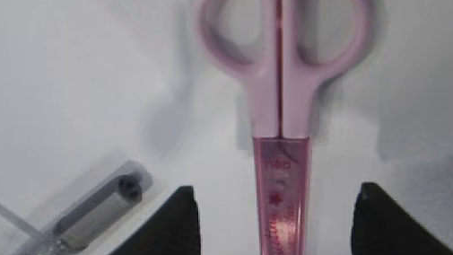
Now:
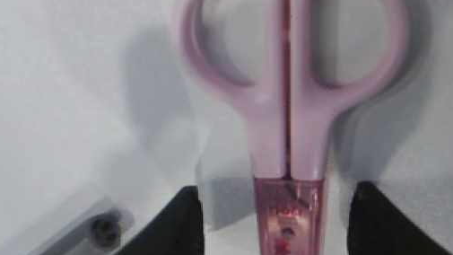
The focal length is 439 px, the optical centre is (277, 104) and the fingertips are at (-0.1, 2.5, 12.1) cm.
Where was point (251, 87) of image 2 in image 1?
[251, 65]
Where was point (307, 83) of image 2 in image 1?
[295, 61]
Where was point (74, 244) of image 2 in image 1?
[104, 198]
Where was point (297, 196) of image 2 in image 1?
[287, 152]
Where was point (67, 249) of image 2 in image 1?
[98, 203]
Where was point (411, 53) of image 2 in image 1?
[371, 37]
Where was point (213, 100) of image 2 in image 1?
[221, 76]
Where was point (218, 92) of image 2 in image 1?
[225, 69]
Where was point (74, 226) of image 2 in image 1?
[103, 185]
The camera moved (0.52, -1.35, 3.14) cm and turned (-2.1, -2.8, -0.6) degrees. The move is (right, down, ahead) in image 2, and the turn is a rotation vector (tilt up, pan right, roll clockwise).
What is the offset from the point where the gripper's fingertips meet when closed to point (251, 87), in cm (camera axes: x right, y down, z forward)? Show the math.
Match in image 1: (251, 65)
Lens distortion: small
Corrected for the turn = (251, 65) rotated by (2.1, 2.8, 0.6) degrees = (273, 49)
Shift in y = 49 − 87 = -38 px
Pixels from centre = 49 − 104 = -55 px
Depth = (focal length × move down − pixels from centre × move ahead) ÷ shift = (439 × (-1.35) − (-55) × 3.14) ÷ (-38) = (-592.65 − (-172.7)) ÷ (-38) = -419.95 ÷ (-38) = 11.1 cm
Right of the camera = (x − centre x) × depth ÷ focal length = (251 − 277) × 11.1 ÷ 439 = -0.7 cm
Down from the camera = (y − centre y) × depth ÷ focal length = (87 − 104) × 11.1 ÷ 439 = -0.4 cm
From the fingertips = (right, down, depth) − fingertips = (-0.7, -0.4, 11.1) − (-0.1, 2.5, 12.1) = (-0.6, -2.9, -1.0) cm
Between the fingers? no
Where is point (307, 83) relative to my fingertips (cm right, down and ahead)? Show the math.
Match in image 1: (295, 61)
Lens distortion: small
Corrected for the turn = (295, 61) rotated by (2.1, 2.8, 0.6) degrees = (317, 45)
Shift in y = 45 − 83 = -38 px
Pixels from centre = 45 − 104 = -59 px
Depth = (focal length × move down − pixels from centre × move ahead) ÷ shift = (439 × (-1.35) − (-59) × 3.14) ÷ (-38) = (-592.65 − (-185.26)) ÷ (-38) = -407.39 ÷ (-38) = 10.7 cm
Right of the camera = (x − centre x) × depth ÷ focal length = (307 − 277) × 10.7 ÷ 439 = 0.7 cm
Down from the camera = (y − centre y) × depth ÷ focal length = (83 − 104) × 10.7 ÷ 439 = -0.5 cm
From the fingertips = (right, down, depth) − fingertips = (0.7, -0.5, 10.7) − (-0.1, 2.5, 12.1) = (0.8, -3.0, -1.4) cm
Between the fingers? no
